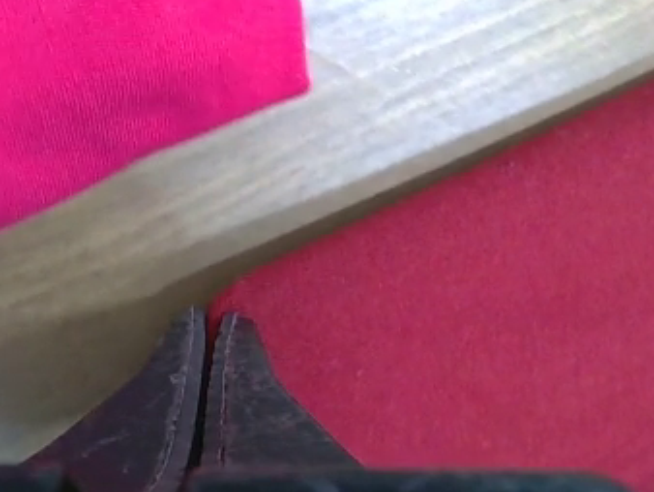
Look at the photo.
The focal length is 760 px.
Between the point at (552, 295) and the point at (126, 6), the greater distance from the camera belongs to the point at (552, 295).
The point at (416, 289) is at a depth of 16.9 cm.
The vector from the point at (552, 295) to the point at (333, 0) has a length of 8.3 cm.
The point at (391, 272) appears at a camera distance of 16.7 cm.
As the crow flies, the point at (391, 272) to the point at (407, 365) is 2.1 cm.
